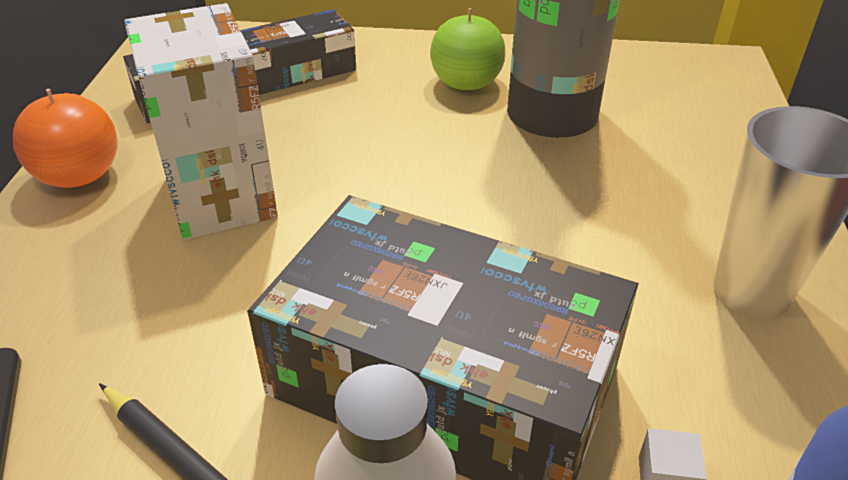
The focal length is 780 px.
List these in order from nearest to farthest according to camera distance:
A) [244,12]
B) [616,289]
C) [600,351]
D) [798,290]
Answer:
[600,351], [616,289], [798,290], [244,12]

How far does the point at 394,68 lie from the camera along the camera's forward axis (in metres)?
0.703

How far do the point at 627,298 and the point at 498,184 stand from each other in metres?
0.201

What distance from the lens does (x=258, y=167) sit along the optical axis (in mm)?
512

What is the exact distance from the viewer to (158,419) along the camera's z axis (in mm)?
405

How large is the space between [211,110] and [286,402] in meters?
0.183

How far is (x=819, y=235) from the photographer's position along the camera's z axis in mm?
423

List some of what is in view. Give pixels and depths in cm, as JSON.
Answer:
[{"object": "block", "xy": [671, 456], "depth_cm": 37.4}]

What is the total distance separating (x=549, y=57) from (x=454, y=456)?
1.045 feet

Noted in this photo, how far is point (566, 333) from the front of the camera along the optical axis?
0.374 meters

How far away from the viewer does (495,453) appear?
0.368m

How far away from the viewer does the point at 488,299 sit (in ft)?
1.283

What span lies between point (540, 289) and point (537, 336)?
0.105 ft

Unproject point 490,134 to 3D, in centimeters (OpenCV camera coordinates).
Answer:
(5.3, -8.5, 62.4)

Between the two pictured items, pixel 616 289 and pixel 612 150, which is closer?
pixel 616 289

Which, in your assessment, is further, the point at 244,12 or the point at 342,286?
the point at 244,12

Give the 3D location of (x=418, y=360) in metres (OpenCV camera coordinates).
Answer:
(-0.003, 0.056, 0.362)

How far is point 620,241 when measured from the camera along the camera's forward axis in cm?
52.8
